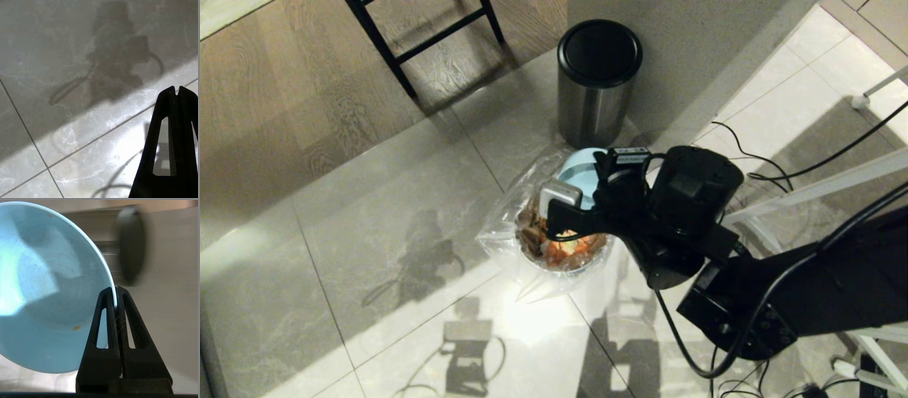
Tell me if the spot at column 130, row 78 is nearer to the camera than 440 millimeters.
no

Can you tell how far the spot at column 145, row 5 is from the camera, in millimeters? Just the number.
715

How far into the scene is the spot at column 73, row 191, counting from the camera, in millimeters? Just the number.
673

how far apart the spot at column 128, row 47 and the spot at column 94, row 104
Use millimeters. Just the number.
177

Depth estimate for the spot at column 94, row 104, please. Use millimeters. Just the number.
697

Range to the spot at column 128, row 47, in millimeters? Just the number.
705

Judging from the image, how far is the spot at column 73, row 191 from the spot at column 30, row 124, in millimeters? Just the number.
206

